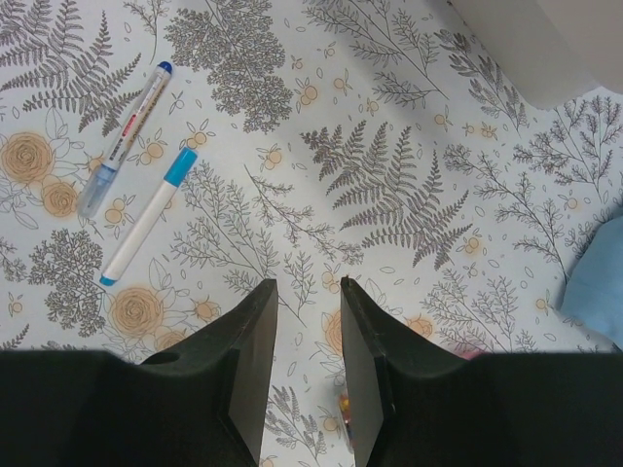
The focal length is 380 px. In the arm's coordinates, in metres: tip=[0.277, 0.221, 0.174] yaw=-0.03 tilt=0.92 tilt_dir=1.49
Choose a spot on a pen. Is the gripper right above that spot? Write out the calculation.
Pen: pixel (91, 197)
Where the gripper would land: (298, 270)
Error right in the image ≈ -0.158 m
Error up in the image ≈ 0.055 m
Image right, in the arm's axes = (cos(yaw), sin(yaw)) = (cos(-0.03), sin(-0.03)) = (1.000, -0.030)
Image up, in the arm's axes = (-sin(yaw), cos(yaw)) = (0.030, 1.000)
Move = error right · image right + error up · image up = -0.158 · (1.000, -0.030) + 0.055 · (0.030, 1.000) = (-0.156, 0.060) m
Target = tip + move = (0.277, 0.221) + (-0.156, 0.060) = (0.121, 0.281) m
Distance to move = √((-0.156)² + 0.060²) = 0.167 m
Lined up (within 0.02 m)? 0.167 ≥ 0.02, so no
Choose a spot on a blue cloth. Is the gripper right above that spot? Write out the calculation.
Blue cloth: pixel (594, 294)
Where the gripper would land: (298, 270)
Error right in the image ≈ 0.230 m
Error up in the image ≈ -0.018 m
Image right, in the arm's axes = (cos(yaw), sin(yaw)) = (cos(-0.03), sin(-0.03)) = (1.000, -0.030)
Image up, in the arm's axes = (-sin(yaw), cos(yaw)) = (0.030, 1.000)
Move = error right · image right + error up · image up = 0.230 · (1.000, -0.030) + (-0.018) · (0.030, 1.000) = (0.229, -0.025) m
Target = tip + move = (0.277, 0.221) + (0.229, -0.025) = (0.506, 0.196) m
Distance to move = √(0.229² + (-0.025)²) = 0.230 m
Lined up (within 0.02 m)? 0.230 ≥ 0.02, so no
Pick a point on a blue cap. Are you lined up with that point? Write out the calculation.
Blue cap: pixel (187, 158)
Where the gripper would land: (298, 270)
Error right in the image ≈ -0.087 m
Error up in the image ≈ 0.086 m
Image right, in the arm's axes = (cos(yaw), sin(yaw)) = (cos(-0.03), sin(-0.03)) = (1.000, -0.030)
Image up, in the arm's axes = (-sin(yaw), cos(yaw)) = (0.030, 1.000)
Move = error right · image right + error up · image up = -0.087 · (1.000, -0.030) + 0.086 · (0.030, 1.000) = (-0.084, 0.089) m
Target = tip + move = (0.277, 0.221) + (-0.084, 0.089) = (0.193, 0.310) m
Distance to move = √((-0.084)² + 0.089²) = 0.122 m
Lined up (within 0.02 m)? 0.122 ≥ 0.02, so no
